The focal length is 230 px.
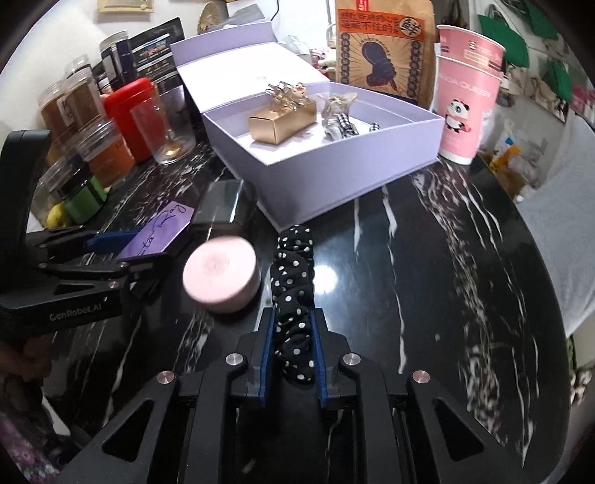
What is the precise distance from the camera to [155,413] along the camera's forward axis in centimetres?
4.6

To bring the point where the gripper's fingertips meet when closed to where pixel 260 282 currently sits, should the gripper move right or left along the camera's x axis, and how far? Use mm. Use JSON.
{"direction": "left", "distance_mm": 22}

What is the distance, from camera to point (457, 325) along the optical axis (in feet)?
0.369

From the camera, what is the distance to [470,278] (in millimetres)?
130

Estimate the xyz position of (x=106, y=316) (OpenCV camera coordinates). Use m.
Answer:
(-0.103, 0.034, 0.092)

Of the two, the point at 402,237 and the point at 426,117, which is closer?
the point at 402,237

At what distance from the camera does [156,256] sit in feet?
0.486

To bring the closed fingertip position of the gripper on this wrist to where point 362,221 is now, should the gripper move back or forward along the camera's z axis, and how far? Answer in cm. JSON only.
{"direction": "forward", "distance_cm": 4.5}

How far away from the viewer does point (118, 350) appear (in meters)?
0.125

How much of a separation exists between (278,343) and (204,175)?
0.220m

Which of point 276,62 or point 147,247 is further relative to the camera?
point 276,62

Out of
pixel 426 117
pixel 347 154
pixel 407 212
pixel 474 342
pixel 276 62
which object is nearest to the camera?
pixel 474 342

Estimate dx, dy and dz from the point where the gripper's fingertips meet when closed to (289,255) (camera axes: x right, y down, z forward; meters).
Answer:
(-0.003, -0.036, 0.009)

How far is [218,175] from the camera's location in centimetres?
24.6

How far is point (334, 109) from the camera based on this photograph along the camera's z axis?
0.235 metres

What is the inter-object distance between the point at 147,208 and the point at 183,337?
0.178 m

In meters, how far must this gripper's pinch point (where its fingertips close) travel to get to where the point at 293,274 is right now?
0.025

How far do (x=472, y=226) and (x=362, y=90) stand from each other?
0.813ft

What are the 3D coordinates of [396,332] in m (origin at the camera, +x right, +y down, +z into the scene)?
(0.060, 0.045, 0.118)

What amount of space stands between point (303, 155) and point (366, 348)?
0.404ft

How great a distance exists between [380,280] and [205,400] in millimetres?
122

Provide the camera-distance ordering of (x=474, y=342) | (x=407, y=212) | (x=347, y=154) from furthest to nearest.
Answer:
(x=407, y=212) → (x=347, y=154) → (x=474, y=342)

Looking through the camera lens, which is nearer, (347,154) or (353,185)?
(347,154)

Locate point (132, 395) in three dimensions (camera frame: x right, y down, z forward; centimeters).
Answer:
(-10.8, 9.5, 10.4)

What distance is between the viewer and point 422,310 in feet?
0.405

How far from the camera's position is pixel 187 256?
0.173 meters

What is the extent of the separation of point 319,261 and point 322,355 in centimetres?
8.3
